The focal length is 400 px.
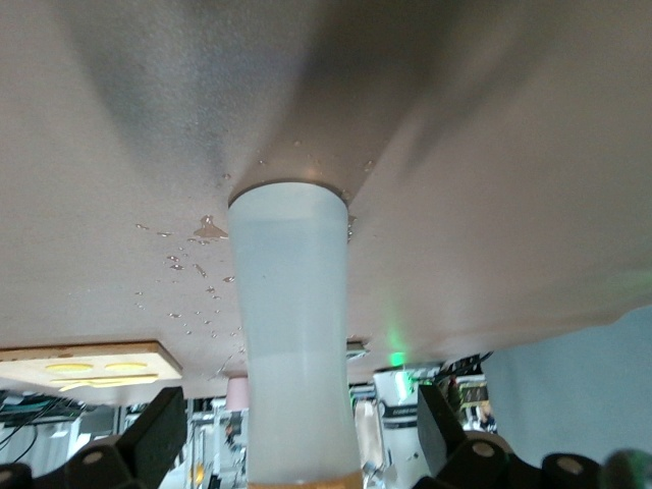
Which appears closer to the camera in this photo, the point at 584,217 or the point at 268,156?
the point at 268,156

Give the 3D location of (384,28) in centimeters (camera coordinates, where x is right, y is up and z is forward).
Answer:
(1.8, 7.2, 12.9)

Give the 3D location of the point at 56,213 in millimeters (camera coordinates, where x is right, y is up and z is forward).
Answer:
(-150, 18, 215)

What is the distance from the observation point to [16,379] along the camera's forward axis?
0.632m

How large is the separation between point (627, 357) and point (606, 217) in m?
1.409

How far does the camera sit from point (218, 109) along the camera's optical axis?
0.512ft

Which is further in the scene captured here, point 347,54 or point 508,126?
point 508,126

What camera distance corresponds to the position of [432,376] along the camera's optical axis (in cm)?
129.5

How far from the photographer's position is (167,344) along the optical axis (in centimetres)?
57.9

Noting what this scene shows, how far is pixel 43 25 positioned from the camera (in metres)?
0.117

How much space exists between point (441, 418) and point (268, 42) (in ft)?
0.434

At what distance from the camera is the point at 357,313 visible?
0.508 m

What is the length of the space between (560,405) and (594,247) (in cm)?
162.6

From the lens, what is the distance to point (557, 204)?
10.45 inches

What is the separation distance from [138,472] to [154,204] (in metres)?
0.142

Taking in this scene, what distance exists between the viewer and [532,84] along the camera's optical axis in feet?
0.519

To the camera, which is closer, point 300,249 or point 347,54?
point 347,54

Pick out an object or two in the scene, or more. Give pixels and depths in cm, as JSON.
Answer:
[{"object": "sauce", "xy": [290, 306], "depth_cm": 19.0}]
